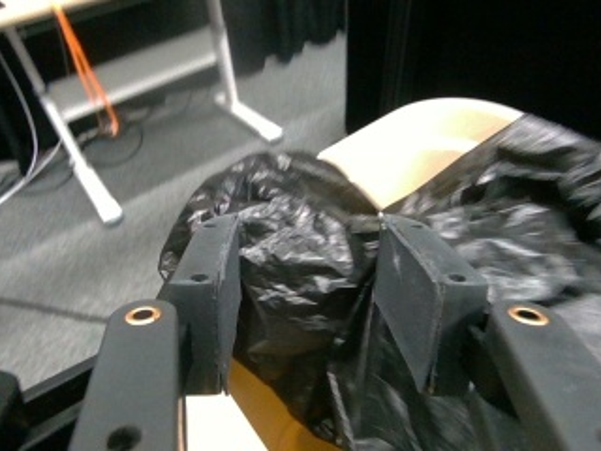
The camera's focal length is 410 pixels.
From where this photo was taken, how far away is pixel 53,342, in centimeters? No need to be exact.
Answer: 112
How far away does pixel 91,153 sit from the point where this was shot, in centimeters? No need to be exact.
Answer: 175
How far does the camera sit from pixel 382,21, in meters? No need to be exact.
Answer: 1.32
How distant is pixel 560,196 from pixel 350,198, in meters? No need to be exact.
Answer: 0.07
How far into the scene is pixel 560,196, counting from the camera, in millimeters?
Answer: 150
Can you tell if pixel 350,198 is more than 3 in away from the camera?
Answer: yes
